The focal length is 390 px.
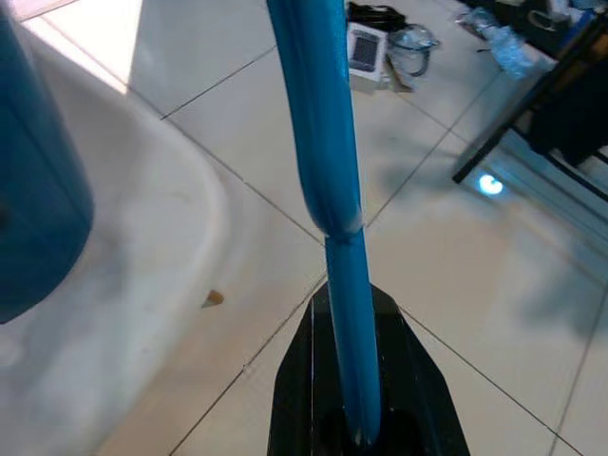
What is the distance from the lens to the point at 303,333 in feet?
0.273

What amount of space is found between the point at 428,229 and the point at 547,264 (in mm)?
315

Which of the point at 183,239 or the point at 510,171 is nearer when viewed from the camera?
the point at 183,239

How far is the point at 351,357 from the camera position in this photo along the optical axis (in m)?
0.062

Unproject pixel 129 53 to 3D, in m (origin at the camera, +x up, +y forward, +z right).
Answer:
(0.433, 0.981, -0.455)

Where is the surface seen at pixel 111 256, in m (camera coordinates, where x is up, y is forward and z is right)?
(-0.036, 0.392, -0.200)

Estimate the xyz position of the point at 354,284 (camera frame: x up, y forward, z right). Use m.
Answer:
(-0.010, 0.062, 0.008)

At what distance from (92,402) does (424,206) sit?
0.815 meters

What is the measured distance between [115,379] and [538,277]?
0.939m

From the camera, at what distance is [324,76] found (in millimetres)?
55

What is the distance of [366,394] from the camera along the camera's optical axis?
6.3 centimetres

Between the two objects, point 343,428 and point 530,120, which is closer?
point 343,428

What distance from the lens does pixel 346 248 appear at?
2.40 inches

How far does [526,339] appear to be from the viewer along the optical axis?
856 mm

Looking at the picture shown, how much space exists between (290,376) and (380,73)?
1.116 meters

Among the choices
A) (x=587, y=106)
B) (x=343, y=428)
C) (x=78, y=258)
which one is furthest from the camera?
(x=587, y=106)

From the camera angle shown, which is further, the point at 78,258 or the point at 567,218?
the point at 567,218

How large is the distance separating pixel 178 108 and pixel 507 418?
100.6 centimetres

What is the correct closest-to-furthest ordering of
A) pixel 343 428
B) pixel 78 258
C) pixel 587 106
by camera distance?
1. pixel 343 428
2. pixel 78 258
3. pixel 587 106

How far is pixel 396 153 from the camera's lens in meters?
1.025

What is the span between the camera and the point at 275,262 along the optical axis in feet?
2.742

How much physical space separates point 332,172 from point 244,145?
35.90 inches

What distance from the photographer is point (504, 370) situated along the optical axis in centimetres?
81.7
